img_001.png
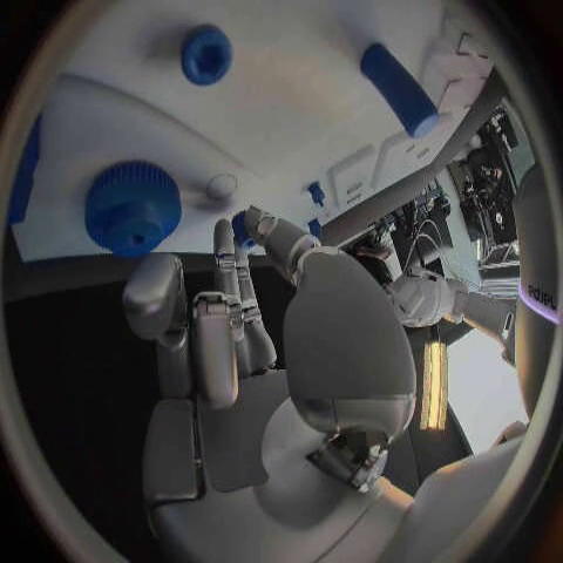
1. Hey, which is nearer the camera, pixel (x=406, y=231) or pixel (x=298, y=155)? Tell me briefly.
Pixel (x=298, y=155) is closer.
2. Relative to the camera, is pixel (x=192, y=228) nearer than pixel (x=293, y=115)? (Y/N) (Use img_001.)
N
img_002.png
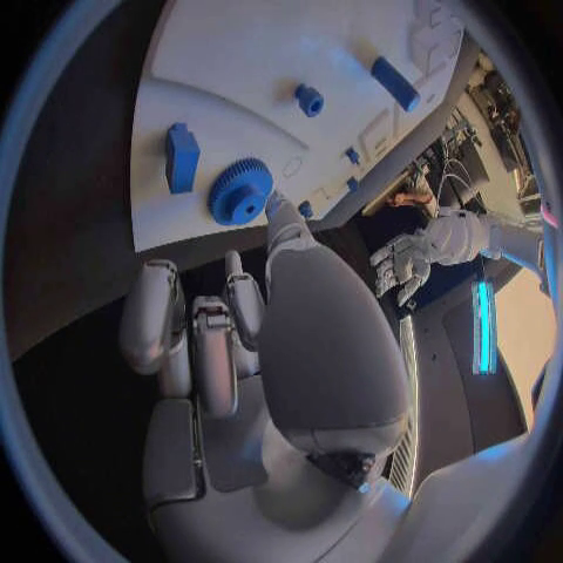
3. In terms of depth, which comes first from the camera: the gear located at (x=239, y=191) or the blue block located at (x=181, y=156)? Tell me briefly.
Closer: the blue block
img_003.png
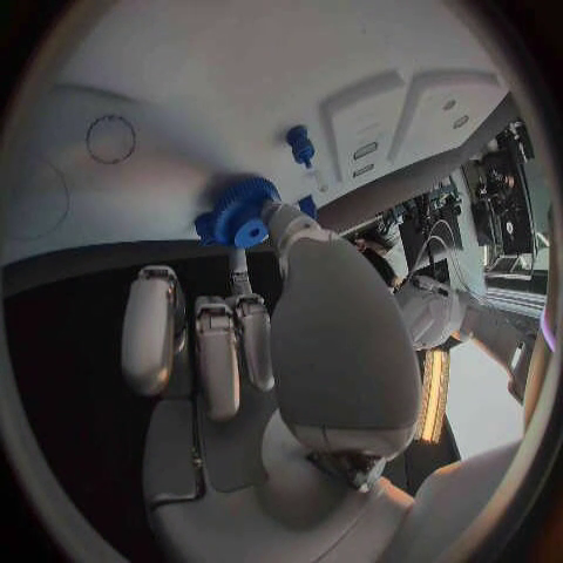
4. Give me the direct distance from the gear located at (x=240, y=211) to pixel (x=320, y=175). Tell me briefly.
Approximately 8.5 centimetres.
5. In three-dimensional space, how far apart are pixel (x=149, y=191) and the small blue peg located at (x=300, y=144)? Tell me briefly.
9.7 centimetres
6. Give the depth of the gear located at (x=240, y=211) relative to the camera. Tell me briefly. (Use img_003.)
About 12.3 centimetres.
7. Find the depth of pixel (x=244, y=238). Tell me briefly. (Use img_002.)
Close to 24.6 centimetres.
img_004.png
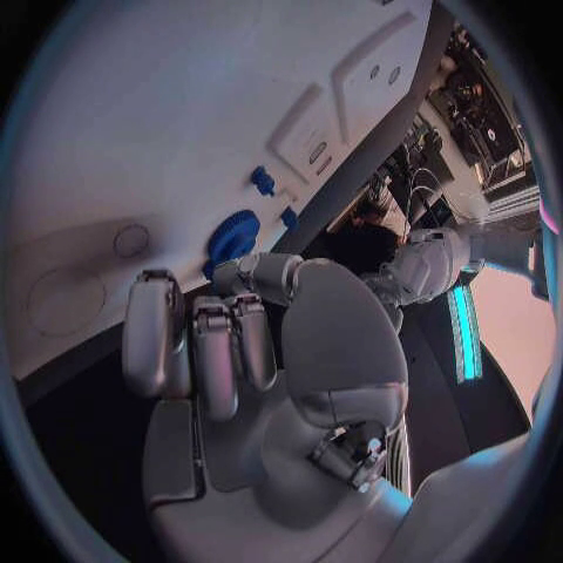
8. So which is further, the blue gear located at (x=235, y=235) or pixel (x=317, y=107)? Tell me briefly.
The blue gear located at (x=235, y=235) is farther.
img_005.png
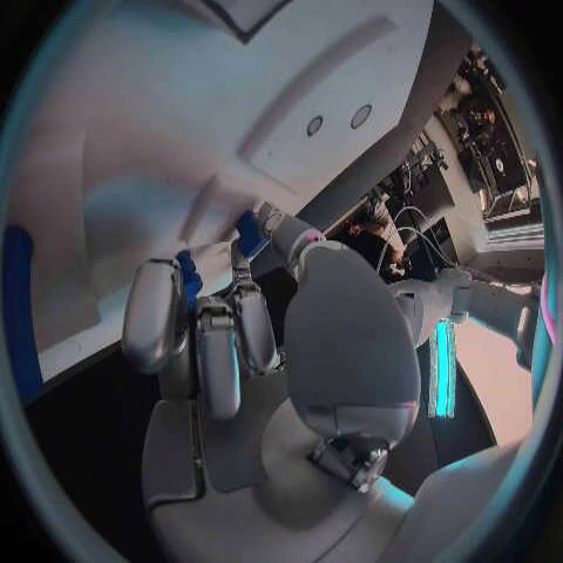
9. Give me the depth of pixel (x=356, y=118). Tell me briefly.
Close to 9.0 centimetres.
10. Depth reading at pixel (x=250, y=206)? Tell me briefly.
The camera is 12.3 centimetres from pixel (x=250, y=206).
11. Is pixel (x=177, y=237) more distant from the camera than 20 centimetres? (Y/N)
N
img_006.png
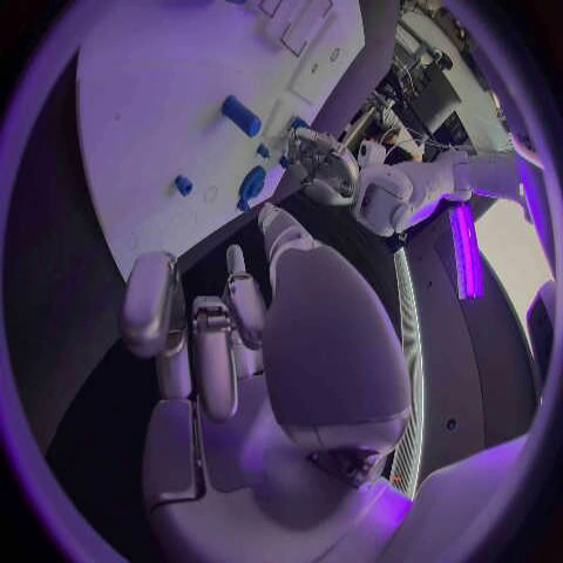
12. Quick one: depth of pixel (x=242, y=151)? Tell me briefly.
The camera is 18.5 centimetres from pixel (x=242, y=151).
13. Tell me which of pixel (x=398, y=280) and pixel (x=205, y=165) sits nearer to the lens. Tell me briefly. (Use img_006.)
It looks like pixel (x=205, y=165) is nearer.
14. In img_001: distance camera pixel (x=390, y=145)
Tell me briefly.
Maybe 11.9 centimetres.
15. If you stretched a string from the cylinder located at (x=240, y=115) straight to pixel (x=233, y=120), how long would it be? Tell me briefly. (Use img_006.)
approx 0.8 centimetres
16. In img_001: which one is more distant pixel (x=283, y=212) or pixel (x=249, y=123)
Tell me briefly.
Pixel (x=283, y=212) is farther.
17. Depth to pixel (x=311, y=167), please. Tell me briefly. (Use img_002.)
Roughly 17.0 centimetres.
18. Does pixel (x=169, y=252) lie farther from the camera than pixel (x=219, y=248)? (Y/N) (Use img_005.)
N
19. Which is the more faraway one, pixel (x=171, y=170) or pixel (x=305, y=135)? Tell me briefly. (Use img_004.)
I'd go with pixel (x=305, y=135).
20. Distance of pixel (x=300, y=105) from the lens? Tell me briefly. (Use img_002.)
7.4 centimetres, roughly.
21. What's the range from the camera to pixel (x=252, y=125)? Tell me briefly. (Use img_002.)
I'd estimate 8.3 centimetres.
